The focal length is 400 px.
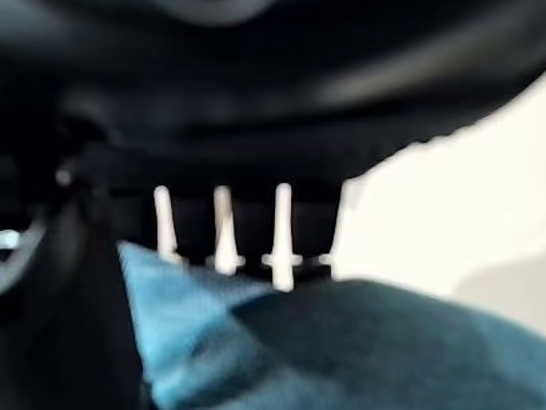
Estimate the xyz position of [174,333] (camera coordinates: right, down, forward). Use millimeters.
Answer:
(-26, 34, 102)

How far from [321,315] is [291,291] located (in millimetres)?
11

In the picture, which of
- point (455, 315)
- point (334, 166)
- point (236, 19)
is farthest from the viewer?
point (455, 315)

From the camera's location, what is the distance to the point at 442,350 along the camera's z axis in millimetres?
107

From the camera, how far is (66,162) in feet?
0.206

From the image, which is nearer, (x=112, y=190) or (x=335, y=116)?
(x=335, y=116)

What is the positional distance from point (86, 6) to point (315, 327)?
89 millimetres

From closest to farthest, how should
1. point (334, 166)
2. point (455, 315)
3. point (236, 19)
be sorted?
point (236, 19), point (334, 166), point (455, 315)

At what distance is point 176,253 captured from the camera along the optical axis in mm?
128

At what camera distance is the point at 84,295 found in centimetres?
6.1

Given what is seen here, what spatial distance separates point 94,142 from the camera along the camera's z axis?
0.204 feet

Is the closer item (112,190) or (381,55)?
(381,55)

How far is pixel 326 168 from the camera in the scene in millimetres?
80

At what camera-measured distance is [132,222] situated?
0.116 m

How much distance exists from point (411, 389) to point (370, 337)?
0.053 ft

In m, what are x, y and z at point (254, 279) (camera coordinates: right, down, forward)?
(-0.006, 0.025, 0.132)

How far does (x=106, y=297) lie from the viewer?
65mm

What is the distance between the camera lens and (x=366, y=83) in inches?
2.35

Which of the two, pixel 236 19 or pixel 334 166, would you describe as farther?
pixel 334 166

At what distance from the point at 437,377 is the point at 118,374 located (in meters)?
0.080

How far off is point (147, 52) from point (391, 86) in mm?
34

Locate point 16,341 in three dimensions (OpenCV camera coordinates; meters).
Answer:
(-0.035, 0.018, 0.051)
